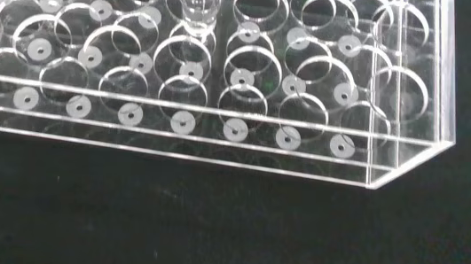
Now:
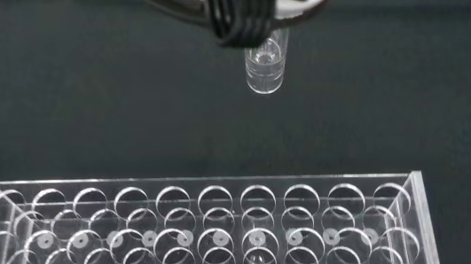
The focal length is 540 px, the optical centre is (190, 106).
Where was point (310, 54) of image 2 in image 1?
out of view
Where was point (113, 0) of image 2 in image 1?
out of view
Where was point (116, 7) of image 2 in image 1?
out of view
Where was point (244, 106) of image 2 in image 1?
out of view
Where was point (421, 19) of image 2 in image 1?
out of view
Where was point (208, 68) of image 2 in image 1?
out of view
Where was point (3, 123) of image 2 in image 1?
out of view
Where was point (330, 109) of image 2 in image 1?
out of view
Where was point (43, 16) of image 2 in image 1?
out of view
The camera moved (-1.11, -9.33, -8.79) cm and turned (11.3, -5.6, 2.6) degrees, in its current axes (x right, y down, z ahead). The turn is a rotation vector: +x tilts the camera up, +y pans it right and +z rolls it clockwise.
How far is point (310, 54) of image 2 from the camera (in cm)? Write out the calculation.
Match in image 1: out of view, so can't triangulate
Depth by eye ~ 44.1 cm
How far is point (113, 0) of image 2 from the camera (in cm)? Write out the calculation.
Match in image 1: out of view, so can't triangulate
Depth by eye ~ 49.0 cm
